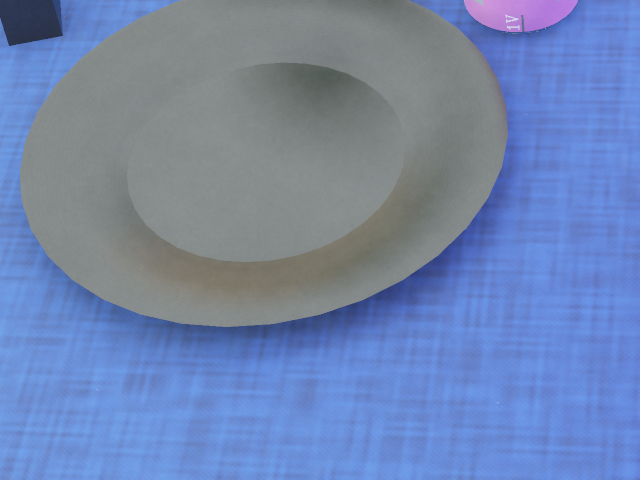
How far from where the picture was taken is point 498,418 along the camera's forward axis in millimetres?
936

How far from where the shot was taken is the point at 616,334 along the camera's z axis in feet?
3.156

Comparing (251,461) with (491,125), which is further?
(491,125)

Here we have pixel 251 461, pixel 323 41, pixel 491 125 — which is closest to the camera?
pixel 251 461

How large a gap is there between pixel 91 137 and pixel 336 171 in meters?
0.139

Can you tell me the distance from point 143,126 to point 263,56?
8.1 cm

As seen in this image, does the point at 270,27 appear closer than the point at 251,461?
No

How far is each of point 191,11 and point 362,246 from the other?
21.1 centimetres

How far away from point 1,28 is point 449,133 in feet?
0.966

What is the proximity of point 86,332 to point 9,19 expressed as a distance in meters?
0.237

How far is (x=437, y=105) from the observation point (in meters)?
1.072

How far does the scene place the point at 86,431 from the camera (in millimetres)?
962

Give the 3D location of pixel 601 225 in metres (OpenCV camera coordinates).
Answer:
(0.143, -0.007, 1.012)

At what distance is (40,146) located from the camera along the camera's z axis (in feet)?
3.543

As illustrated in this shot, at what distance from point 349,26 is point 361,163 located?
103mm

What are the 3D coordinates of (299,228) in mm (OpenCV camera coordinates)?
(-11, -6, 1031)

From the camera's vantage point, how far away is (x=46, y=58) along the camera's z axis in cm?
115.5

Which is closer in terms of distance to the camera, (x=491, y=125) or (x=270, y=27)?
(x=491, y=125)

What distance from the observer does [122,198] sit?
1.061 meters

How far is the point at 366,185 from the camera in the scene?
3.433ft

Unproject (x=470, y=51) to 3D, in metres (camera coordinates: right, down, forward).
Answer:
(0.082, -0.103, 1.087)

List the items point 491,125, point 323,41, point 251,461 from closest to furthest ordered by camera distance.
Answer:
1. point 251,461
2. point 491,125
3. point 323,41

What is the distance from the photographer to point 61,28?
1167 mm
